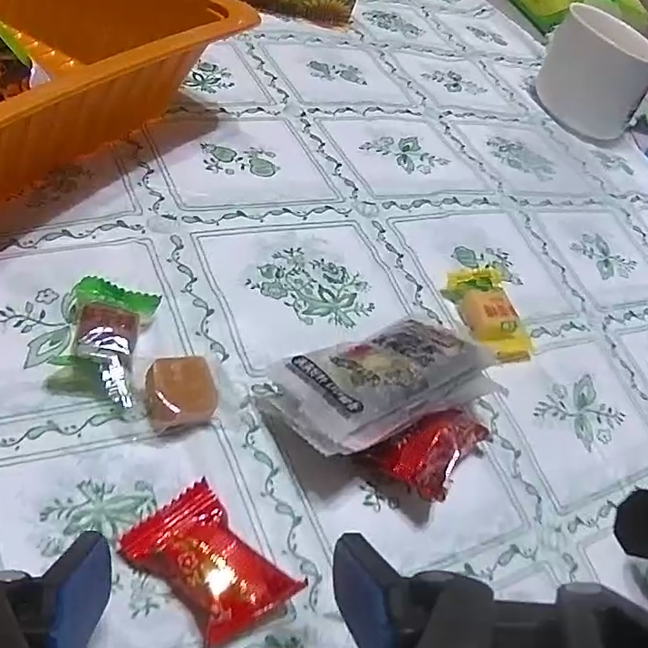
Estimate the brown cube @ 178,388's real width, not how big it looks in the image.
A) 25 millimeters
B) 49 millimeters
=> A
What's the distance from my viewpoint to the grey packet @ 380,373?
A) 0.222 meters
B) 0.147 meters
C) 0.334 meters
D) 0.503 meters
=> A
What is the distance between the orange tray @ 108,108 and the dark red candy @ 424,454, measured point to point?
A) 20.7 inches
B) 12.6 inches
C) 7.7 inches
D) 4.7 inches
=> C
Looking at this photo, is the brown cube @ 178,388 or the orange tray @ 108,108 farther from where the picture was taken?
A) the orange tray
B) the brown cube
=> A
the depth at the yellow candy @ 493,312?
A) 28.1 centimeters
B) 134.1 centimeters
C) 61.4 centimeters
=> A
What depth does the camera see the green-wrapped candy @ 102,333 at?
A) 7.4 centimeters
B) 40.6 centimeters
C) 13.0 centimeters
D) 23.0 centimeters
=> D
